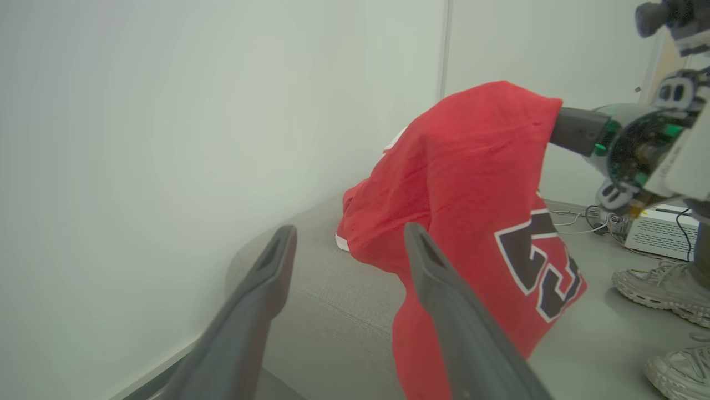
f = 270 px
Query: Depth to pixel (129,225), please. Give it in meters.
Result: Estimated at 0.540 meters.
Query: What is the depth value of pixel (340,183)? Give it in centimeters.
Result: Approximately 105.0 centimeters.
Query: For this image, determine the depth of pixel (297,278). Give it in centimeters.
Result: About 48.1 centimeters from the camera.
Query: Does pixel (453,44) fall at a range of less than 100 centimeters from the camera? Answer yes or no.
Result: No.
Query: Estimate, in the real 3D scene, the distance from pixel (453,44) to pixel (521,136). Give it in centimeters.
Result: About 150.4 centimeters apart.
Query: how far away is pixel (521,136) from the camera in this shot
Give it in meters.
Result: I'd estimate 0.161 meters.
